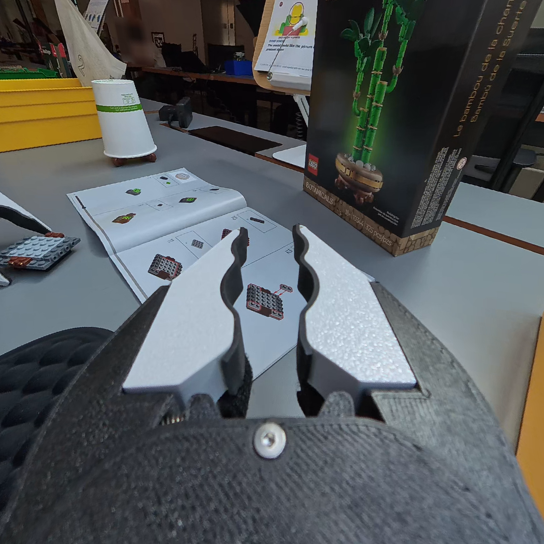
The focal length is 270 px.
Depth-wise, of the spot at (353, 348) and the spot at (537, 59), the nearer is the spot at (353, 348).
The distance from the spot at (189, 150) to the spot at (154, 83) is 321.9 cm.
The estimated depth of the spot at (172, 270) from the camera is 26.0 cm.
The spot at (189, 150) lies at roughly 55.8 cm from the camera.
